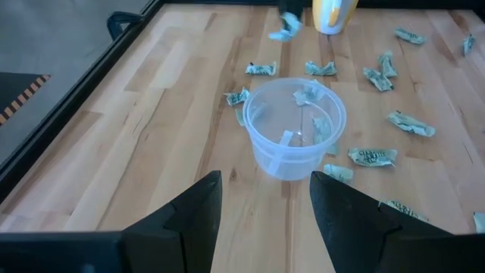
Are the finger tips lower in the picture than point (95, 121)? Yes.
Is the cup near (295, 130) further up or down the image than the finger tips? In the image, the cup near (295, 130) appears further up.
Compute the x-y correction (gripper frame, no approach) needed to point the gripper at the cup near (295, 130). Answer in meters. The gripper should go 0.060 meters right and 0.050 meters down.
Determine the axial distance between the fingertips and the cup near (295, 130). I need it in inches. About 9.1 inches.
